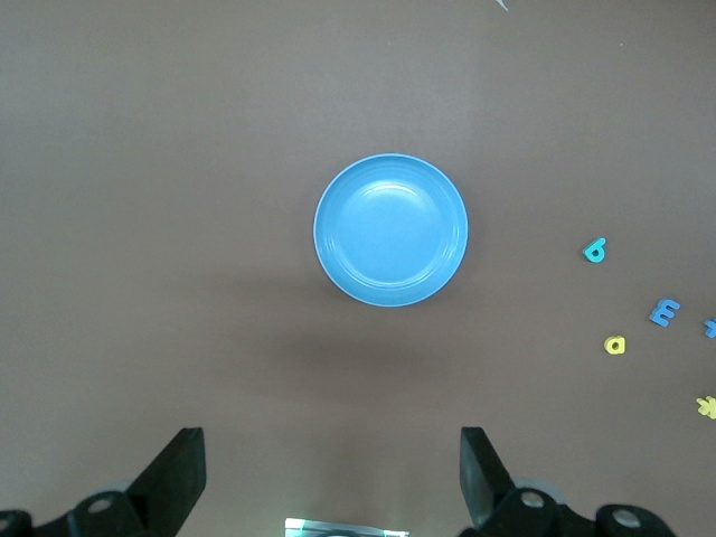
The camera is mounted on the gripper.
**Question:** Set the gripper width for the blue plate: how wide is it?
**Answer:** About 19.6 centimeters

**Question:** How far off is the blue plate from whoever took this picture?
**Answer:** About 56.9 centimeters

